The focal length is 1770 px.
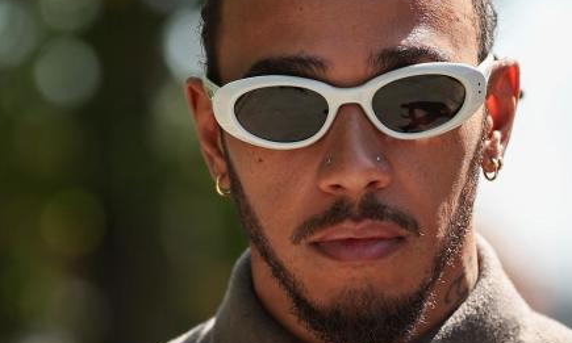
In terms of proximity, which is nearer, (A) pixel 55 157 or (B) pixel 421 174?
(B) pixel 421 174

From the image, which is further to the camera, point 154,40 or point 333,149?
point 154,40

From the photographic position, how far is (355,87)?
239 cm

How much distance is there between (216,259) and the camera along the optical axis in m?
15.7

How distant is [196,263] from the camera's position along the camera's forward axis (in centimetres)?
1577

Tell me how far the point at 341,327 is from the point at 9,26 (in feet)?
43.2

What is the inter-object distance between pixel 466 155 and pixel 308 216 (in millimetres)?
244

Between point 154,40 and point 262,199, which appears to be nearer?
point 262,199

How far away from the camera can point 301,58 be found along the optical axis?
2.43 meters

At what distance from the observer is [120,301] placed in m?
14.7

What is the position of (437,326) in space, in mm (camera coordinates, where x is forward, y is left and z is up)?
(2537, -217, -223)

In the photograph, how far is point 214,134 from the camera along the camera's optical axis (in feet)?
8.79

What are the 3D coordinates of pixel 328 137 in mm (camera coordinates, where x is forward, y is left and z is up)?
(2418, -57, 47)

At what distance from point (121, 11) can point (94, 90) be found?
1.01 m

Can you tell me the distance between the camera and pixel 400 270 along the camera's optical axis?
242cm

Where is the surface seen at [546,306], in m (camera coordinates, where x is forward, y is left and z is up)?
(13.73, -2.02, -1.05)

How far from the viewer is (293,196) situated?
2.46 meters

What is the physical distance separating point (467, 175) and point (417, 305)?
0.65 ft

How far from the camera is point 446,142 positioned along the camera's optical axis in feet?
8.03

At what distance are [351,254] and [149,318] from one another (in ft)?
40.5

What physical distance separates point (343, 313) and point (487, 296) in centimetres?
24
